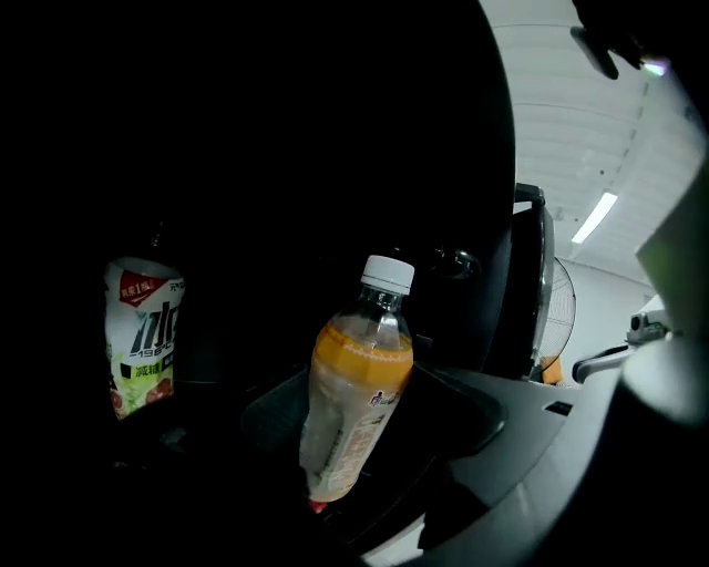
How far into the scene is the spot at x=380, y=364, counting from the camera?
2.9 inches.
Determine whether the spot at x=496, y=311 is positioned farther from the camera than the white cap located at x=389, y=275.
Yes.
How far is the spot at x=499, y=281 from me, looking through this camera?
5.4 inches.
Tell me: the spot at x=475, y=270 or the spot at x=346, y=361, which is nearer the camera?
The spot at x=346, y=361.
